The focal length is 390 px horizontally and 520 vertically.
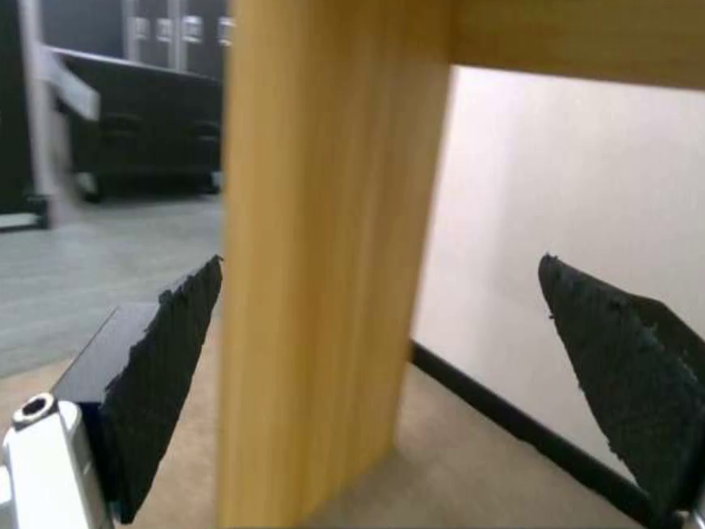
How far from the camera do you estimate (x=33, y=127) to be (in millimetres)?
1387

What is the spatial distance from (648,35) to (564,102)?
1.101 ft

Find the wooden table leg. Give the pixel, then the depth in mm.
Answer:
(325, 249), 562 mm

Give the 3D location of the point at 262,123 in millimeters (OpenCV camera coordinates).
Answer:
(-98, -116, 431)

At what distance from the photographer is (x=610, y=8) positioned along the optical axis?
18.84 inches

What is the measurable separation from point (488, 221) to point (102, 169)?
1592 mm

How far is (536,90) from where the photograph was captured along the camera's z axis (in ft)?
2.669

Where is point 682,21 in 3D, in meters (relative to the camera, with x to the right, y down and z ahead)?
(0.364, -0.201, 0.434)

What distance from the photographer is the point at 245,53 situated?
1.298ft

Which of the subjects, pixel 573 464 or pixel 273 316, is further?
pixel 573 464

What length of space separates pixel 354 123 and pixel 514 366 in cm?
61.5

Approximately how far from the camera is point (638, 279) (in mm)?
714

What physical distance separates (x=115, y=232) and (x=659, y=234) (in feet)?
5.622

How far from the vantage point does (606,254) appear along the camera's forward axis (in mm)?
748

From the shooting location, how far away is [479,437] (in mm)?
945

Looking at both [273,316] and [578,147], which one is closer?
[273,316]

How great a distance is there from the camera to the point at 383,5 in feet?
1.659

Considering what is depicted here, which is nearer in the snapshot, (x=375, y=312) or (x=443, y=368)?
(x=375, y=312)
